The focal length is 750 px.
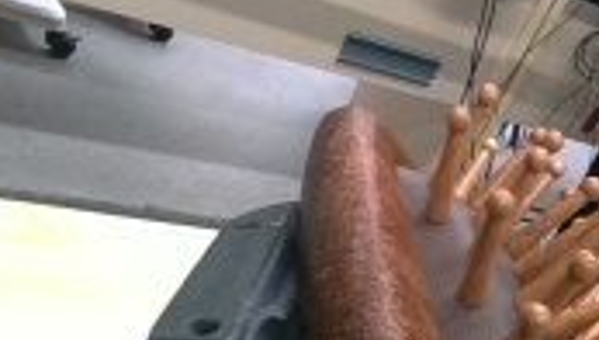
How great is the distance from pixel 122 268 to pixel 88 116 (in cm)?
132.7

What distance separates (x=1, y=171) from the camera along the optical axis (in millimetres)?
1356

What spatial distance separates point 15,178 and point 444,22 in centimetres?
81.3

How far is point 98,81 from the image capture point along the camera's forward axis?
1.742 m

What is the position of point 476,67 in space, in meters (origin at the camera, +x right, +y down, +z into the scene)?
(0.357, -0.205, 1.492)

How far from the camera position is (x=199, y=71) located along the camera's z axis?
197.0 centimetres

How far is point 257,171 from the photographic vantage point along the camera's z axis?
5.442 ft

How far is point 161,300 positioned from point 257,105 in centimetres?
162.4

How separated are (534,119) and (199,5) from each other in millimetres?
750

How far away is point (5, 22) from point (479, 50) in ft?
3.472

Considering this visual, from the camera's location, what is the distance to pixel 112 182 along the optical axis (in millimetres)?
1442

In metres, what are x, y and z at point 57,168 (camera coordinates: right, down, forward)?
(-0.425, 0.000, 1.424)

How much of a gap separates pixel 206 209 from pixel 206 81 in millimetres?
549

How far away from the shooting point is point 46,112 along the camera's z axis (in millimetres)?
1566

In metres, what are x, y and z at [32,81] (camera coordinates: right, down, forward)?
(-0.534, -0.176, 1.644)

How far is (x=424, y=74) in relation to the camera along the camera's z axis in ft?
4.891

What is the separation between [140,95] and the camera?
1.753 meters

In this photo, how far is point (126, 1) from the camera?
1.297 metres
